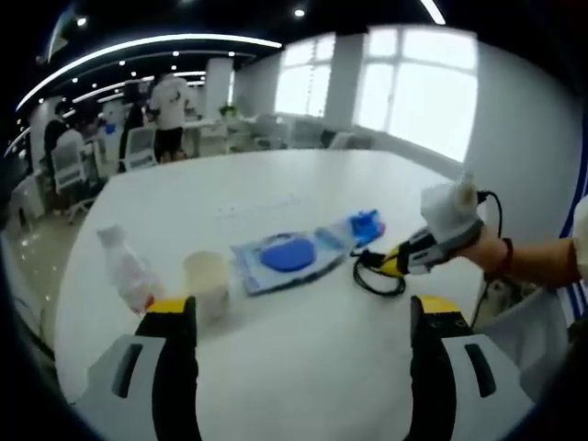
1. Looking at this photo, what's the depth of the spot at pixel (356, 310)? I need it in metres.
From where the picture was taken, the spot at pixel (356, 310) is about 0.27 metres away.
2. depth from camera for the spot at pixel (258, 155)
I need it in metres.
The spot at pixel (258, 155) lies at roughly 0.99 metres from the camera.
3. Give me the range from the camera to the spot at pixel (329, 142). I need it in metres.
The distance between the lens and the spot at pixel (329, 142) is 2.44 metres.
